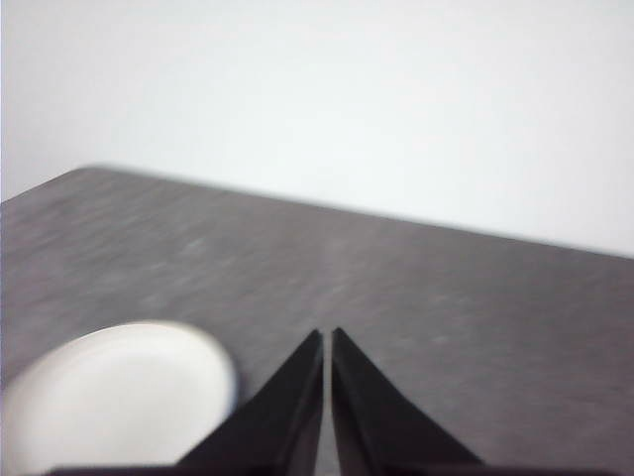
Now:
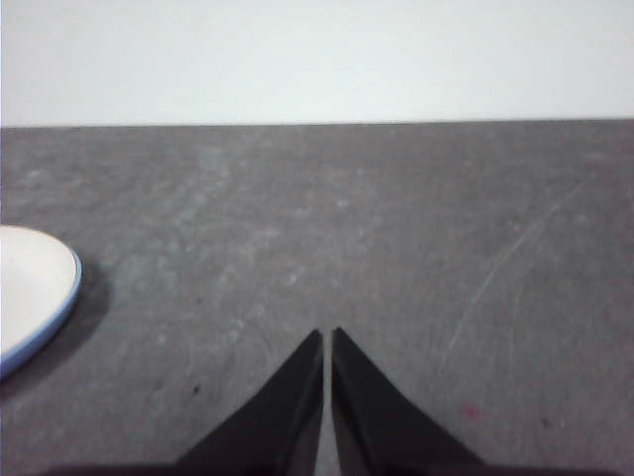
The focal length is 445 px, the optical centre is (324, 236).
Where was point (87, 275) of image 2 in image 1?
[239, 373]
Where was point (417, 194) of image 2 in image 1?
[518, 340]
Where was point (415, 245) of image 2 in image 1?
[508, 406]
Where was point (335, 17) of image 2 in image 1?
[467, 138]
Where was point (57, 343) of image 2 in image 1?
hidden
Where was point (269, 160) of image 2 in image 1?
[386, 263]
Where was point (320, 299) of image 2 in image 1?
hidden
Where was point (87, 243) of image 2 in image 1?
[238, 336]
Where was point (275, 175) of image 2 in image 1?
[390, 284]
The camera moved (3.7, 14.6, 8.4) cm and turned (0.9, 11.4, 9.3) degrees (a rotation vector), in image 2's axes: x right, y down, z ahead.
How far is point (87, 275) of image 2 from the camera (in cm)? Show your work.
Match in image 1: (239, 373)
Lens distortion: small
Without the rotation = (239, 373) rotated by (-0.9, -11.4, -9.3) degrees = (168, 409)
Disparity in y = 409 − 275 = 134 px
Pixels from centre = 409 − 236 = 173 px
Depth = (focal length × move down − pixels from centre × move ahead) ÷ disparity = (445 × 14.6 − 173 × 8.4) ÷ 134 = (6497 − 1453.2) ÷ 134 = 5043.8 ÷ 134 = 37.6 cm
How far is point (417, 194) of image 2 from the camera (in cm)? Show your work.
Match in image 1: (518, 340)
Lens distortion: small
Without the rotation = (518, 340) rotated by (-0.9, -11.4, -9.3) degrees = (434, 316)
Disparity in y = 316 − 194 = 122 px
Pixels from centre = 316 − 236 = 80 px
Depth = (focal length × move down − pixels from centre × move ahead) ÷ disparity = (445 × 14.6 − 80 × 8.4) ÷ 122 = (6497 − 672) ÷ 122 = 5825 ÷ 122 = 47.7 cm
